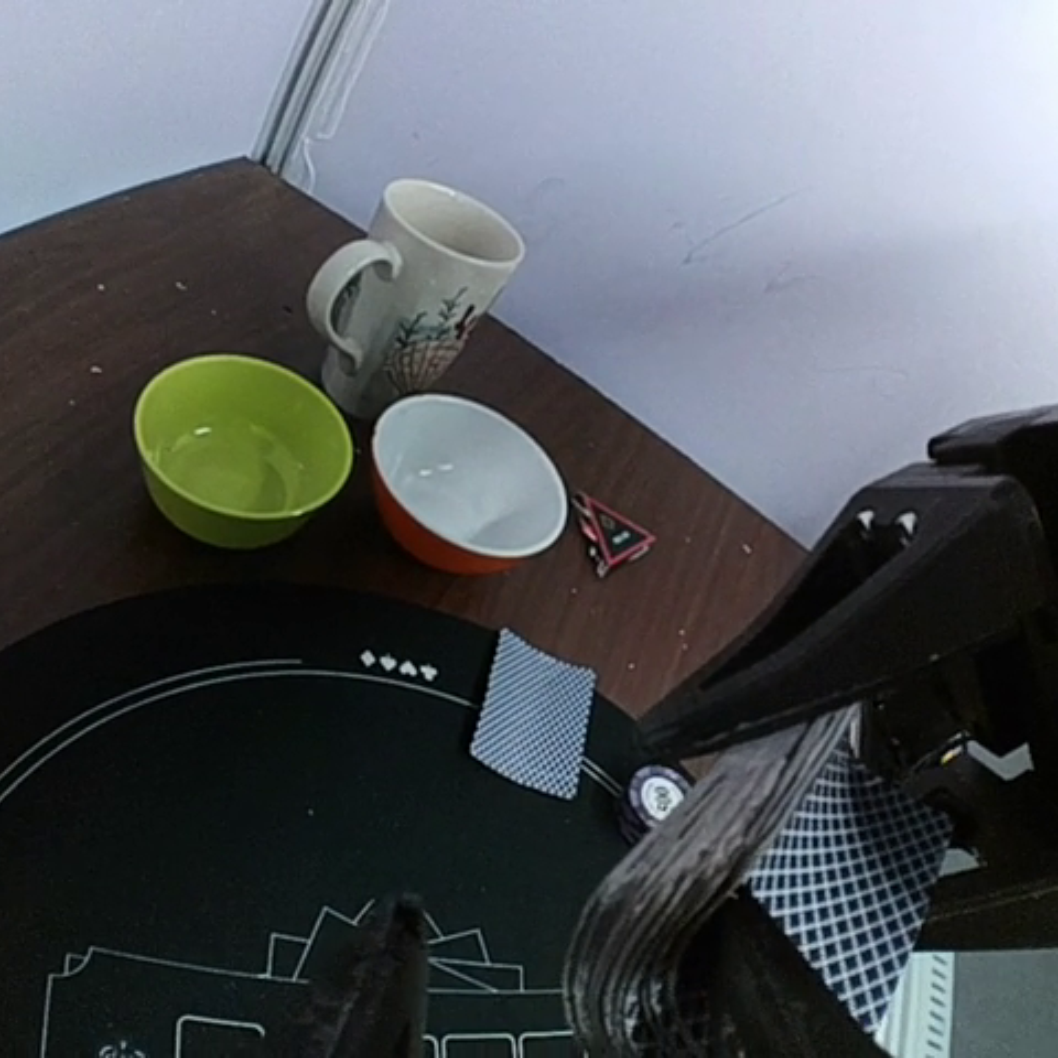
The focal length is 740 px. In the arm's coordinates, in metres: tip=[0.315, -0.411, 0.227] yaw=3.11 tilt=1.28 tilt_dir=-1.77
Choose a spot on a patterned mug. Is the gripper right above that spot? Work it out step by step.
Patterned mug: at (397, 298)
Spot straight below the gripper: (565, 931)
Offset right in the picture ≈ -0.051 m
Offset up in the picture ≈ 0.352 m
Picture right, in the arm's axes = (cos(yaw), sin(yaw)) = (cos(3.11), sin(3.11)) = (-1.000, 0.032)
Picture up, in the arm's axes = (-sin(yaw), cos(yaw)) = (-0.032, -1.000)
Move = offset right · picture right + offset up · picture up = -0.051 · (-1.000, 0.032) + 0.352 · (-0.032, -1.000) = (0.040, -0.354) m
Target = tip + move = (0.315, -0.411) + (0.040, -0.354) = (0.355, -0.765) m
Distance to move = √(0.040² + (-0.354)²) = 0.356 m
Lined up (within 0.02 m)? 0.356 ≥ 0.02, so no
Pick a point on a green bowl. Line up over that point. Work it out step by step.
Green bowl: at (241, 441)
Spot straight below the gripper: (565, 931)
Offset right in the picture ≈ -0.102 m
Offset up in the picture ≈ 0.281 m
Picture right, in the arm's axes = (cos(yaw), sin(yaw)) = (cos(3.11), sin(3.11)) = (-1.000, 0.032)
Picture up, in the arm's axes = (-sin(yaw), cos(yaw)) = (-0.032, -1.000)
Move = offset right · picture right + offset up · picture up = -0.102 · (-1.000, 0.032) + 0.281 · (-0.032, -1.000) = (0.093, -0.284) m
Target = tip + move = (0.315, -0.411) + (0.093, -0.284) = (0.408, -0.695) m
Distance to move = √(0.093² + (-0.284)²) = 0.299 m
Lined up before the move (within 0.02 m)? 0.299 ≥ 0.02, so no
